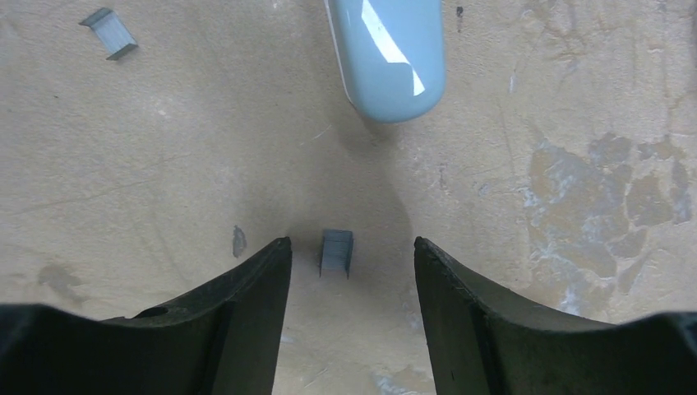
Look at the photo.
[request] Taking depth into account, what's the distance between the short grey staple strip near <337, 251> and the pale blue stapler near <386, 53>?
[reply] 9.0 centimeters
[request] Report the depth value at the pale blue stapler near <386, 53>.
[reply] 9.5 centimeters
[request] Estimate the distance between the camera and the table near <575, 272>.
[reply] 17.5 centimeters
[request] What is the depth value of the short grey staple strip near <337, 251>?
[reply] 15.8 centimeters
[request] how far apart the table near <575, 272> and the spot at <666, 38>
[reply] 10.6 centimeters
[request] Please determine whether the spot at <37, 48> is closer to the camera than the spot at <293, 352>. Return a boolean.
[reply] true
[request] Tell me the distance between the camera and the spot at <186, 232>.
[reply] 14.9 centimeters
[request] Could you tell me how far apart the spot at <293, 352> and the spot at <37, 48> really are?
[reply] 15.8 centimeters
